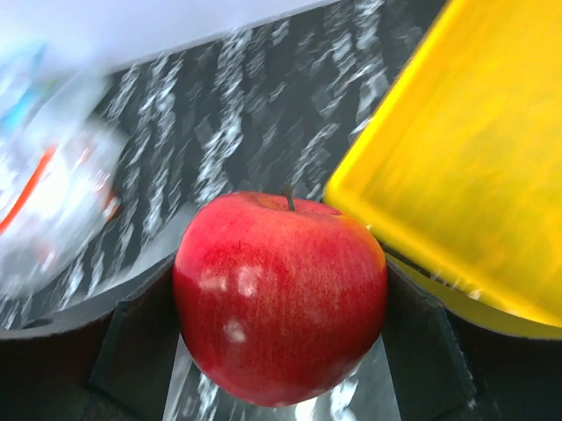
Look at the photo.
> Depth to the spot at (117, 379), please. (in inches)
Roughly 3.2 inches
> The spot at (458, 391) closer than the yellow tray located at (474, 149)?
Yes
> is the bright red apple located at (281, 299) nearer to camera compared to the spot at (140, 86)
Yes
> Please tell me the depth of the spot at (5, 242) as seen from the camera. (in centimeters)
Roughly 67.1 centimeters
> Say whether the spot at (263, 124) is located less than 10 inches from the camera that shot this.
No
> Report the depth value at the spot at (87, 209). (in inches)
Roughly 23.1 inches
